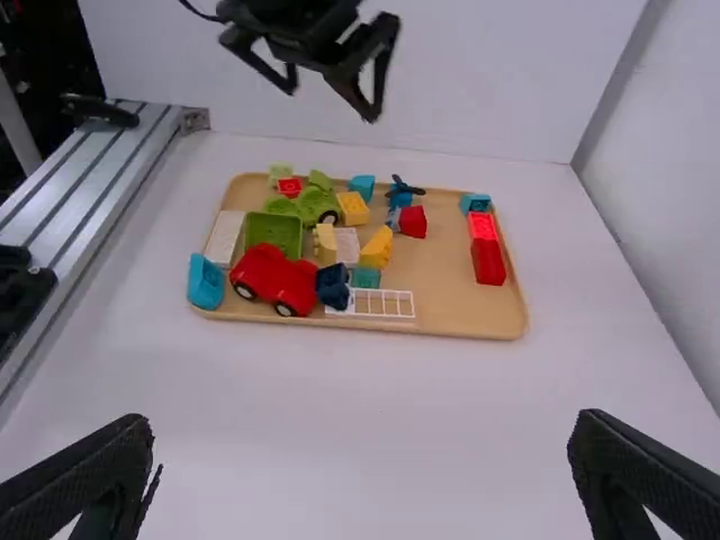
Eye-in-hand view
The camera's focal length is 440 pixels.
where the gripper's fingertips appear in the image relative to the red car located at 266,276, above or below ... below
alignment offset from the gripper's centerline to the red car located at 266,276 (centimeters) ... left 10.2, down 13.0
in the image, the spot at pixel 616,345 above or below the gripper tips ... above
